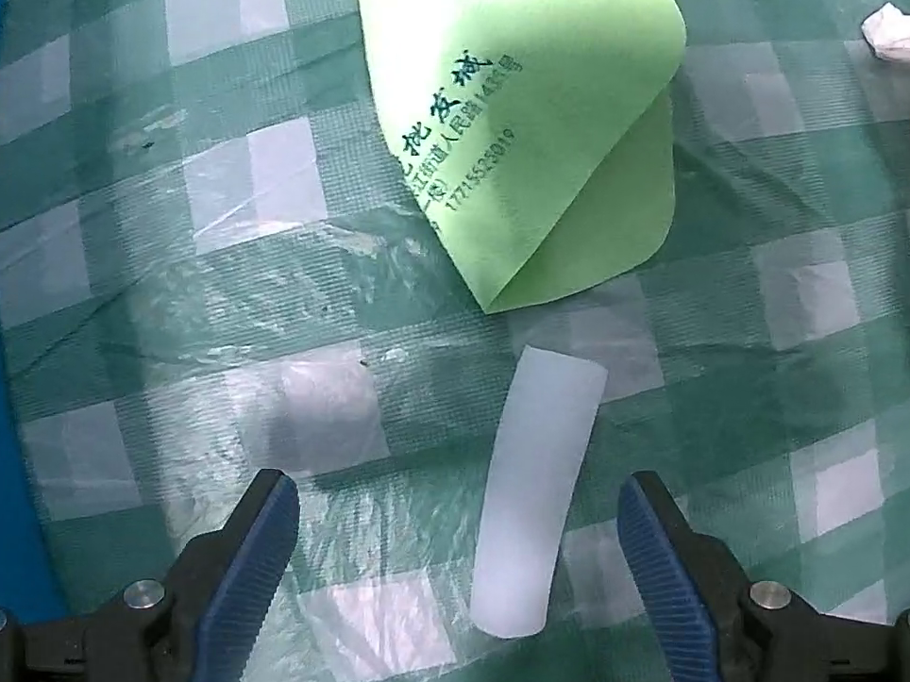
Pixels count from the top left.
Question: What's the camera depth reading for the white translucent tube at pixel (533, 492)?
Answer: Roughly 12.9 centimetres

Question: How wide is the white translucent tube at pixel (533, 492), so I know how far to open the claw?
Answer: Roughly 2.1 centimetres

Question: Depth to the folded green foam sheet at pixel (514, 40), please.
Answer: Roughly 11.1 centimetres

